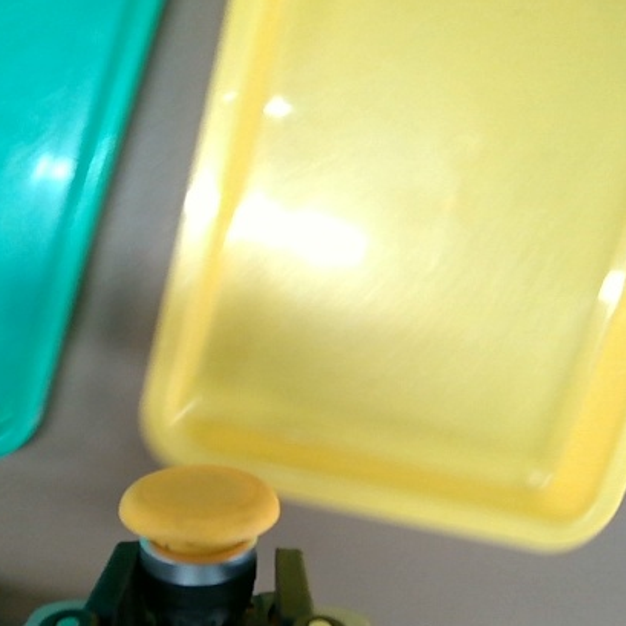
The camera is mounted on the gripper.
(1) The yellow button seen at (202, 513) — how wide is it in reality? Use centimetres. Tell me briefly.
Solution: My estimate is 3.7 centimetres.
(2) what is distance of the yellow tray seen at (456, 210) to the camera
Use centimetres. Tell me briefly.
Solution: I'd estimate 31.3 centimetres.
